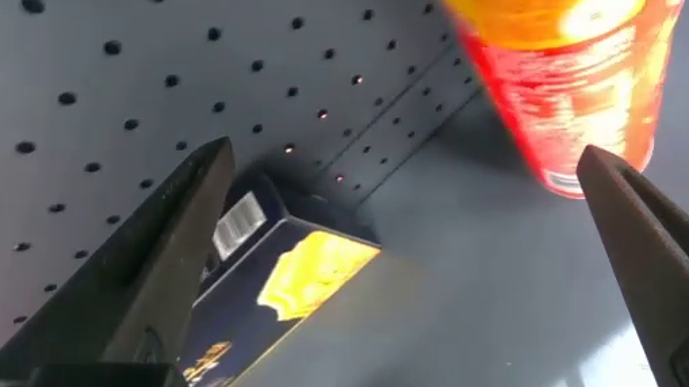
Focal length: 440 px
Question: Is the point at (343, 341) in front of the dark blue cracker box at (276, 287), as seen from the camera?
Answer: nope

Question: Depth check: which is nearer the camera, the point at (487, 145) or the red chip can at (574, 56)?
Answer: red chip can at (574, 56)

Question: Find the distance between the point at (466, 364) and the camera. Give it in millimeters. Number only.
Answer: 246

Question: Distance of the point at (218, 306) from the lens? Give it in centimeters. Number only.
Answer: 22.4

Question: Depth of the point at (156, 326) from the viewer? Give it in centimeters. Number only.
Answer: 8.6

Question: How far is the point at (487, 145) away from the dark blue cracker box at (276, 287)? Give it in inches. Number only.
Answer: 6.0

